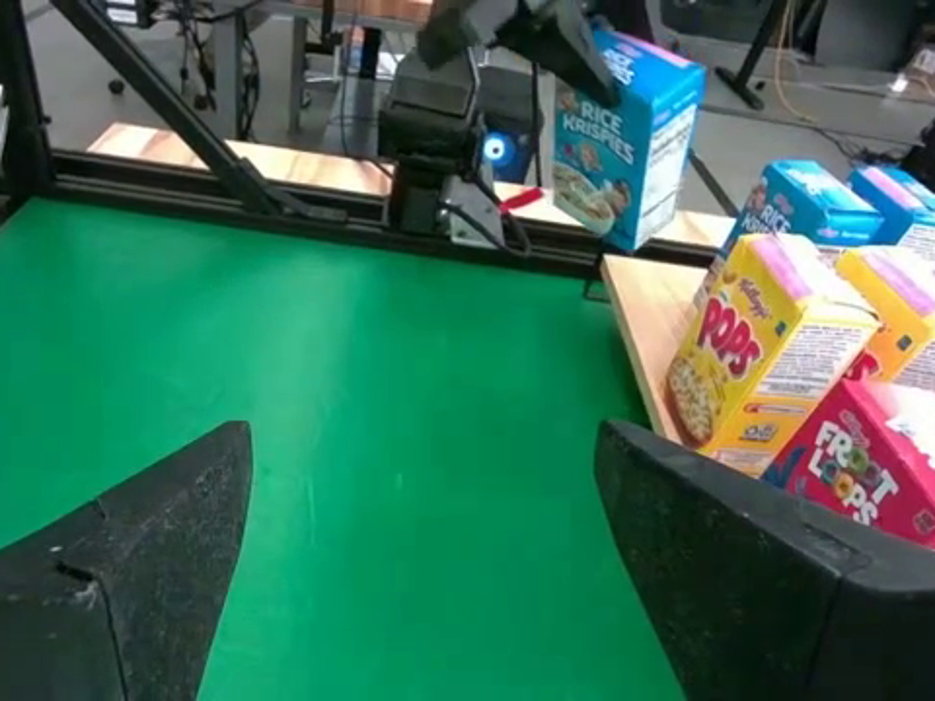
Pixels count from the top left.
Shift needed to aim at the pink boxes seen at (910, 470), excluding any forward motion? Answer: Move 0.179 m to the right and 0.065 m down to align with the pink boxes seen at (910, 470).
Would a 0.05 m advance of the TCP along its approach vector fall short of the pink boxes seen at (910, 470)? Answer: yes
